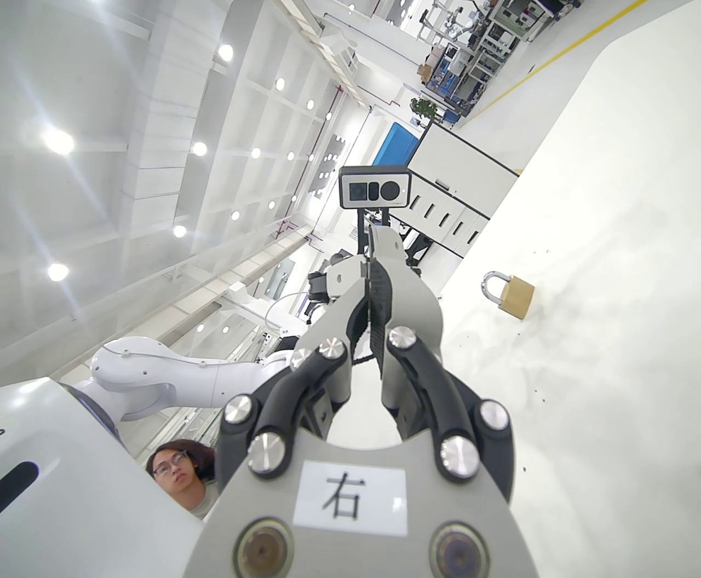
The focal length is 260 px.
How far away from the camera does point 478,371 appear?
0.332 m

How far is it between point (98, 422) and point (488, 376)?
0.531m

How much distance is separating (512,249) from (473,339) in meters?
0.151

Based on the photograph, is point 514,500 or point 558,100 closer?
point 514,500

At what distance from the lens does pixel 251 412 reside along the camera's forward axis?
0.069 m

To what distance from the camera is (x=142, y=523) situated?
279 mm

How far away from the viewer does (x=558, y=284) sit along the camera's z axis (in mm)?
271

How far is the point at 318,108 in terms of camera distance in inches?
232.07

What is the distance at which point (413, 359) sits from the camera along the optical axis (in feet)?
0.262

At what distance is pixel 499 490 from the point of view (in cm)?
5.6

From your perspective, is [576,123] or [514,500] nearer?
[514,500]

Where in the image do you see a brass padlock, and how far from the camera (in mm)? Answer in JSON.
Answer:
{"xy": [514, 296], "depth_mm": 304}

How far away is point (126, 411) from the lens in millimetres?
451

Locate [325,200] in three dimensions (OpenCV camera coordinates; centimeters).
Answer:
(-53.2, -179.4, 638.2)

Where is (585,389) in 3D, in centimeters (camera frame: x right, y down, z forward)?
(18.7, 9.2, 19.0)

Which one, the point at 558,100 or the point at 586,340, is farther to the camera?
the point at 558,100

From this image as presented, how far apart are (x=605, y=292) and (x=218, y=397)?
0.600 metres

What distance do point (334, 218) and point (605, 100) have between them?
19.800 ft
